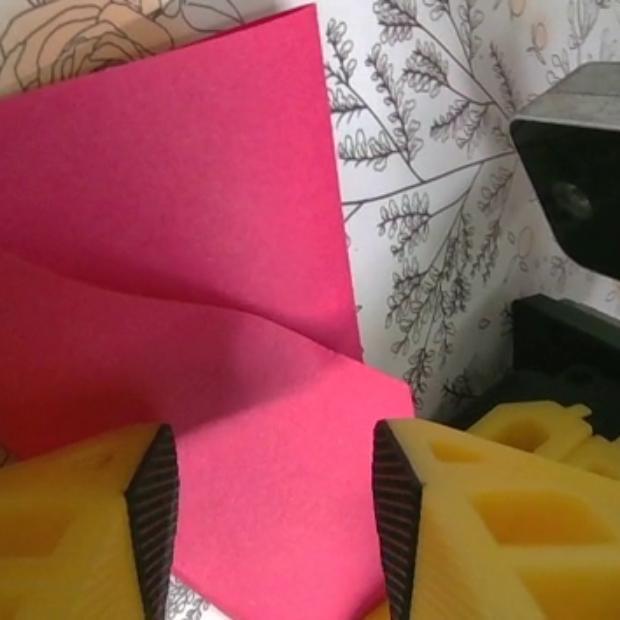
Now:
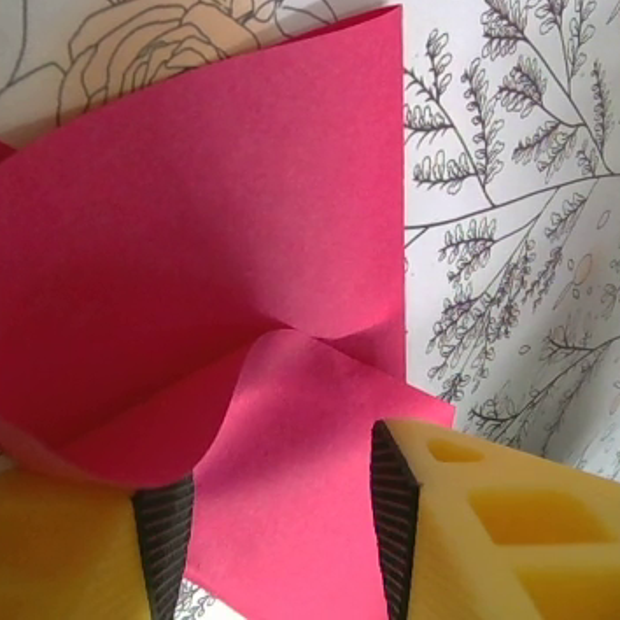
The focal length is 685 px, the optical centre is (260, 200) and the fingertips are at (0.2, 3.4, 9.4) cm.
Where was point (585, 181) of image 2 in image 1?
[507, 156]
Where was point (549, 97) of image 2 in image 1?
[453, 77]
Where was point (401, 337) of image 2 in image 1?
[355, 313]
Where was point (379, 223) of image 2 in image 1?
[321, 204]
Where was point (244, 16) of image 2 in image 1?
[153, 13]
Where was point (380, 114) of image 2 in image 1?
[308, 101]
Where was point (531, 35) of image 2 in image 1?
[424, 22]
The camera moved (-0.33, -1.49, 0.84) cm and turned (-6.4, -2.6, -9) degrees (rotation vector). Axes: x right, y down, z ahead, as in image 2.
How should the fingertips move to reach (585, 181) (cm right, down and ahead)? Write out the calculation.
Match in image 1: (507, 156)
Lens distortion: small
Corrected for the turn = (507, 156) rotated by (6.4, 2.6, 9) degrees = (556, 120)
Disparity in y = 120 − 181 = -61 px
Pixels from centre = 120 − 200 = -80 px
Depth = (focal length × move down − pixels from centre × move ahead) / disparity = (685 × (-1.49) − (-80) × 0.84) / (-61) = (-1020.65 − (-67.2)) / (-61) = -953.45 / (-61) = 15.6 cm
Right of the camera = (x − centre x) × depth / focal length = (585 − 260) × 15.6 / 685 = 7.4 cm
Down from the camera = (y − centre y) × depth / focal length = (181 − 200) × 15.6 / 685 = -0.4 cm
Offset = (right, down, depth) − fingertips = (7.4, -0.4, 15.6) − (0.2, 3.4, 9.4) = (7.2, -3.8, 6.2) cm
Between the fingers? no
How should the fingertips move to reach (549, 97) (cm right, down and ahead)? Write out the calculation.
Match in image 1: (453, 77)
Lens distortion: small
Corrected for the turn = (453, 77) rotated by (6.4, 2.6, 9) degrees = (516, 30)
Disparity in y = 30 − 97 = -67 px
Pixels from centre = 30 − 200 = -170 px
Depth = (focal length × move down − pixels from centre × move ahead) / disparity = (685 × (-1.49) − (-170) × 0.84) / (-67) = (-1020.65 − (-142.8)) / (-67) = -877.85 / (-67) = 13.1 cm
Right of the camera = (x − centre x) × depth / focal length = (549 − 260) × 13.1 / 685 = 5.5 cm
Down from the camera = (y − centre y) × depth / focal length = (97 − 200) × 13.1 / 685 = -2.0 cm
Offset = (right, down, depth) − fingertips = (5.5, -2.0, 13.1) − (0.2, 3.4, 9.4) = (5.3, -5.4, 3.7) cm
Between the fingers? no
